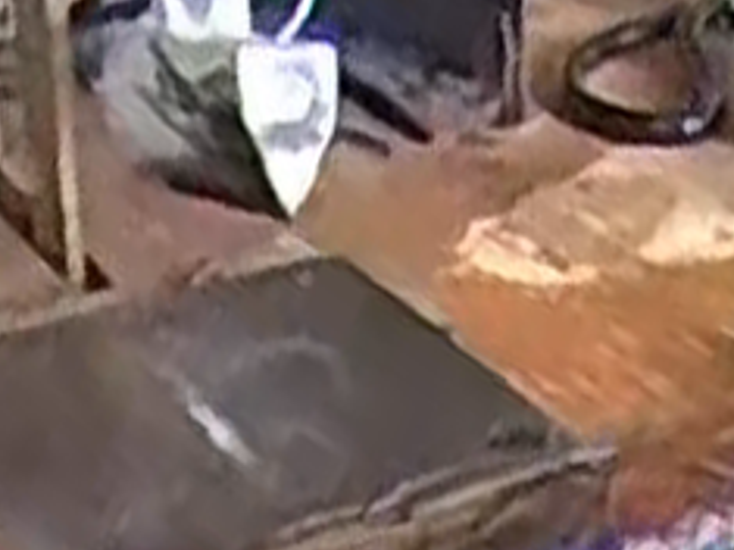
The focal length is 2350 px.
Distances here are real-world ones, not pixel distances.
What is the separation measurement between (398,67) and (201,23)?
0.764ft

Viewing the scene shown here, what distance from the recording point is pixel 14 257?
0.652 meters

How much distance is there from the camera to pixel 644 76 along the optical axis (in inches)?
28.43

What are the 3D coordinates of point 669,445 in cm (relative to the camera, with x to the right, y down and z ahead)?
(6.8, 3.8, 52.7)

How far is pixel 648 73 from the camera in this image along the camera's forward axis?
72.2cm

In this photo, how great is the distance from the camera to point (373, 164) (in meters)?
0.686

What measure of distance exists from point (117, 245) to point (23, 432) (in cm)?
6.5

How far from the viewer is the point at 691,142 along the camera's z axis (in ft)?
2.230

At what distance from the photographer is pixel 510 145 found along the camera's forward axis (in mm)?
689

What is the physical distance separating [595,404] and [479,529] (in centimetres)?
6.4

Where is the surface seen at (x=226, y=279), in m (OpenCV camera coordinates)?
(-0.036, 0.001, 0.621)

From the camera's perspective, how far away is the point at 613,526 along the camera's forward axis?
49.5 centimetres

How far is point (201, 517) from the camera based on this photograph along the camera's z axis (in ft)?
2.035

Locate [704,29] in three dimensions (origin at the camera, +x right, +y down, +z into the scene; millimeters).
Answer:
(109, -79, 752)

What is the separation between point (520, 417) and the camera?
539mm
